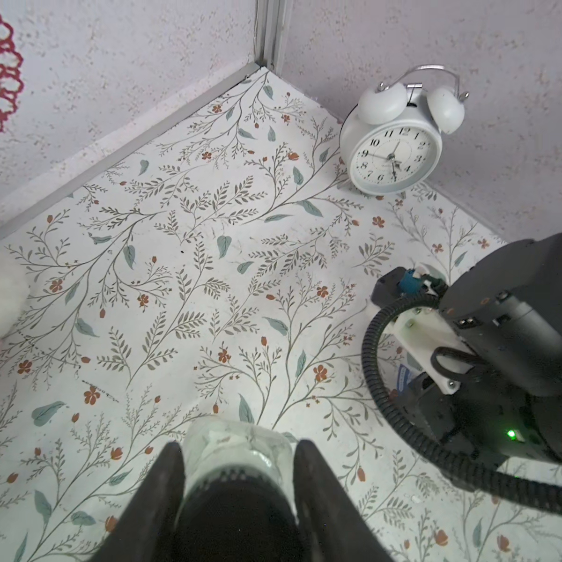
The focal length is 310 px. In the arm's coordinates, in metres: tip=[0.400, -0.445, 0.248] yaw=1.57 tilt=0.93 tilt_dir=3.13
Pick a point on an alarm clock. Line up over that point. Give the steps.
Alarm clock: at (392, 143)
Where the gripper would land: (241, 446)
Gap right in the picture ~ 0.175 m
Gap up in the picture ~ 0.293 m
Picture right, in the arm's axes = (cos(yaw), sin(yaw)) = (cos(1.57), sin(1.57)) = (0.001, 1.000)
Picture up, in the arm's axes = (-sin(yaw), cos(yaw)) = (-1.000, 0.001)
Move = gap right * picture right + gap up * picture up = 0.175 * (0.001, 1.000) + 0.293 * (-1.000, 0.001) = (-0.293, 0.175) m
Target = tip + move = (0.400, -0.445) + (-0.293, 0.175) = (0.107, -0.270) m
Distance to move = sqrt((-0.293)**2 + 0.175**2) = 0.341 m
Lined up to begin with (within 0.02 m)? 0.341 >= 0.02, so no
